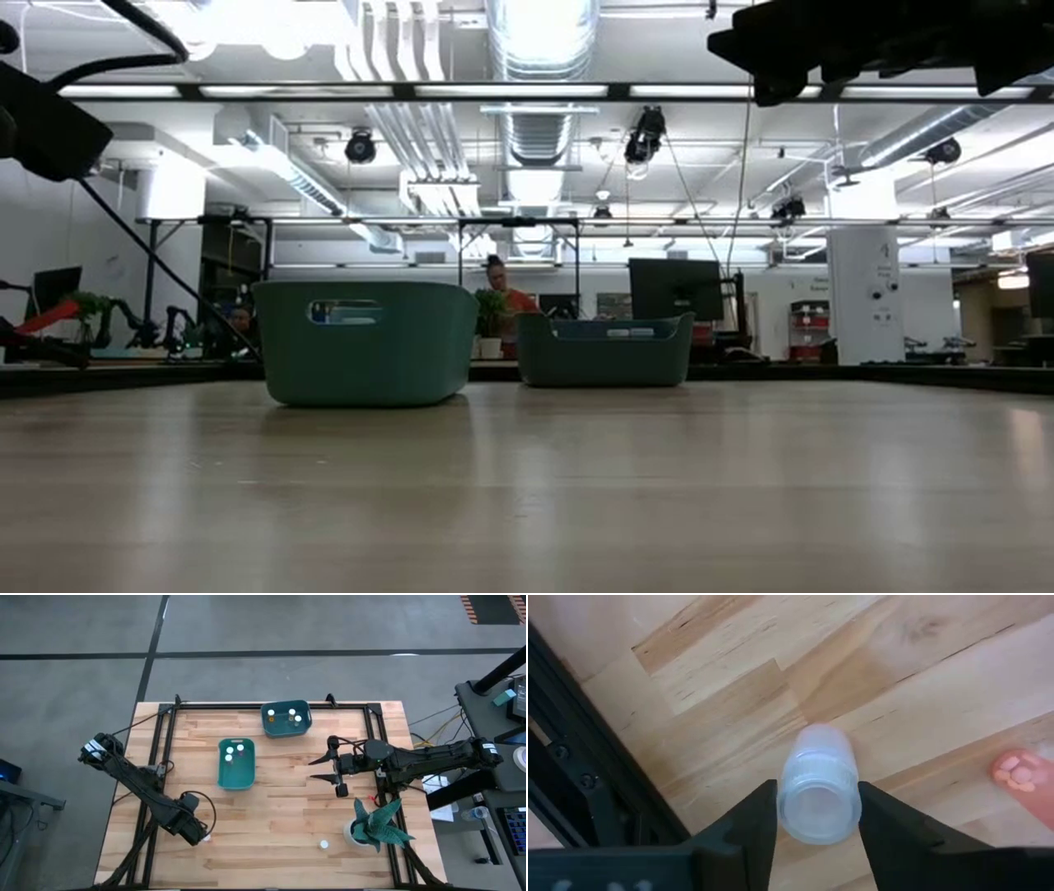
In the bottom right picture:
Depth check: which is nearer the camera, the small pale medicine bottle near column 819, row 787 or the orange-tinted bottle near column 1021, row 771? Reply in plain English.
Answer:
Between the small pale medicine bottle near column 819, row 787 and the orange-tinted bottle near column 1021, row 771, the one more in the foreground is the small pale medicine bottle.
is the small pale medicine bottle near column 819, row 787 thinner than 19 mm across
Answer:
no
